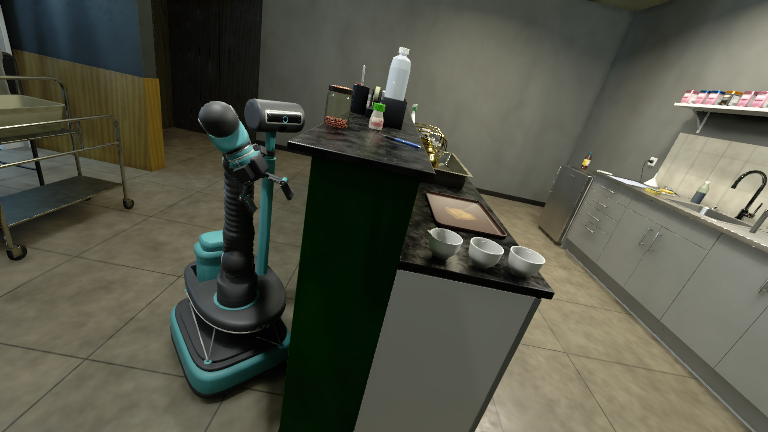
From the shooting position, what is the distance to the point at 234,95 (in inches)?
178.92

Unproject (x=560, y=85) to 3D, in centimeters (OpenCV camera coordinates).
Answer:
(246.9, -182.5, 433.3)

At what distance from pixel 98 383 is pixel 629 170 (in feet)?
15.377

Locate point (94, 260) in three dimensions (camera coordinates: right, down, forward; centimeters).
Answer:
(-168.9, 26.0, 180.7)

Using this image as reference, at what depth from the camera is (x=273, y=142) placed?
1.246 m

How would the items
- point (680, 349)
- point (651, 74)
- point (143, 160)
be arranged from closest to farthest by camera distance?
point (680, 349) < point (143, 160) < point (651, 74)

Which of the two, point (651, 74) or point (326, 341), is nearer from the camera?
point (326, 341)

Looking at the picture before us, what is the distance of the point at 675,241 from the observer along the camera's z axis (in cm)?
223.6

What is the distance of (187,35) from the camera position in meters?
4.266

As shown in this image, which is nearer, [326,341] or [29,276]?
[326,341]

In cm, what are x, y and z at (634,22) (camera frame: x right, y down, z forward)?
(318.4, -245.9, 393.7)

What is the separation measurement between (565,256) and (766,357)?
5.716ft

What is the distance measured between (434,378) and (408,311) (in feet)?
0.855

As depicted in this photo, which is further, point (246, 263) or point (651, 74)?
point (651, 74)

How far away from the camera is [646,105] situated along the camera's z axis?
3477mm

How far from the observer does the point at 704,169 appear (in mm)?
2710

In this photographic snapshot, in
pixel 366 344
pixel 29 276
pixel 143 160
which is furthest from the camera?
pixel 143 160

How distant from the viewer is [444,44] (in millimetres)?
4197

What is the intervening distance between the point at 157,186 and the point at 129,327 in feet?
5.952

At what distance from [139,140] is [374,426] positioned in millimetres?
3352

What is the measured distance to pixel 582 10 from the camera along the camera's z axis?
3.985 m

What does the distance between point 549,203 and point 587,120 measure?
1.610 m

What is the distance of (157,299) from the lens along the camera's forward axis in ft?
5.387
